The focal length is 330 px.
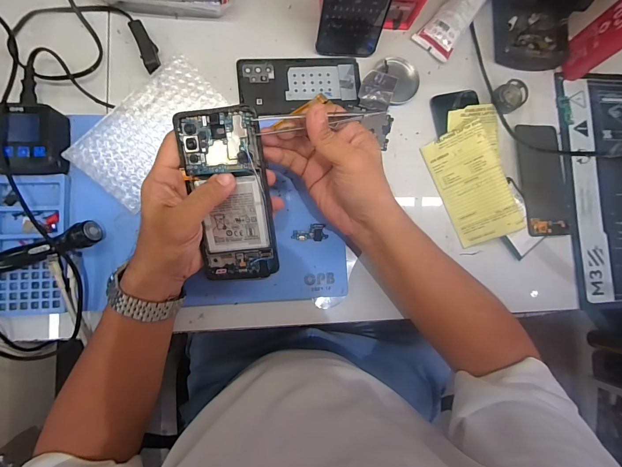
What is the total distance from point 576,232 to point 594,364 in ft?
3.720

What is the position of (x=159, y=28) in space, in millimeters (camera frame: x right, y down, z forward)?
(-183, -248, 396)

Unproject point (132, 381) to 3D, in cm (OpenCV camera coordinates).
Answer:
(-18.0, 14.9, 32.9)

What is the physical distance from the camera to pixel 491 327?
0.347m

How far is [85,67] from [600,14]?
65.1 centimetres

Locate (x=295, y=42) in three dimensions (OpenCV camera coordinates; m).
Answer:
(-0.020, -0.246, 0.423)

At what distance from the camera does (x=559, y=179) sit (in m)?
0.461

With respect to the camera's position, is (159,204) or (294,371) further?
(294,371)

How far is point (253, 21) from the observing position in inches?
16.40

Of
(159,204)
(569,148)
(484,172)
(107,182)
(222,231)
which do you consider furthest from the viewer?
(569,148)

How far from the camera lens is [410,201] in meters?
0.429

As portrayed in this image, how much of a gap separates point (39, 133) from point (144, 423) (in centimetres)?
33.1

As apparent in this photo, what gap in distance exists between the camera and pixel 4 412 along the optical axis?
37.0cm

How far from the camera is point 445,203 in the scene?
434 millimetres

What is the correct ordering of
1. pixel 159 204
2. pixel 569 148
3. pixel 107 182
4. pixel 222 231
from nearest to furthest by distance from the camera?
pixel 159 204, pixel 222 231, pixel 107 182, pixel 569 148

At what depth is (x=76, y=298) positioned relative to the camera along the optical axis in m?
0.338

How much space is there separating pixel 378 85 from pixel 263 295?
29.9 centimetres

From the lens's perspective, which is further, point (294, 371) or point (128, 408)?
point (294, 371)

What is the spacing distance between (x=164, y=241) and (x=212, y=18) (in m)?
0.306

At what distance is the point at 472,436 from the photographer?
1.029ft

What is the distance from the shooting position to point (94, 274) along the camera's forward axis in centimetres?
36.2

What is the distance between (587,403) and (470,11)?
4.961 feet
